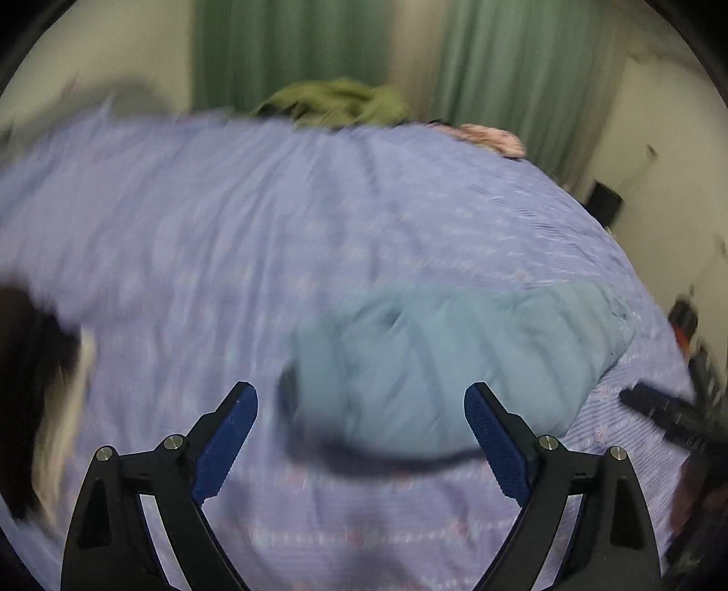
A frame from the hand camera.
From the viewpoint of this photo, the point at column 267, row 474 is nineteen centimetres away.
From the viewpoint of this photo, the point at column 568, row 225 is fifty-seven centimetres away.
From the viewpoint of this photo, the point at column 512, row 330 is twenty-six centimetres away.
